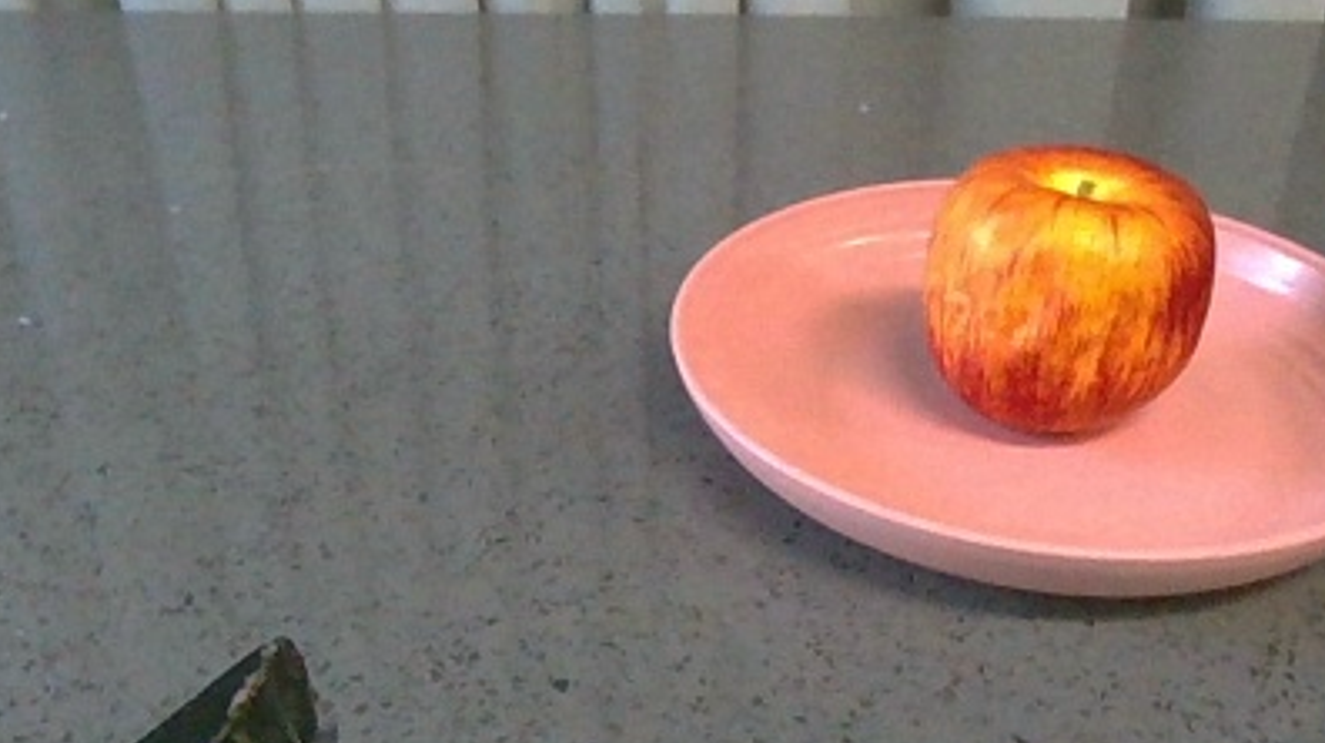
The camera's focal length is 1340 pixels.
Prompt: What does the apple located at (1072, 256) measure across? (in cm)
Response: Around 6.7 cm

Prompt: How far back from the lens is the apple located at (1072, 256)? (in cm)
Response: Around 30.0 cm

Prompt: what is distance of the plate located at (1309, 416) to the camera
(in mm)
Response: Around 341 mm

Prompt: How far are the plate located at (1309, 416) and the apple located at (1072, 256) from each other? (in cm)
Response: Around 9.1 cm

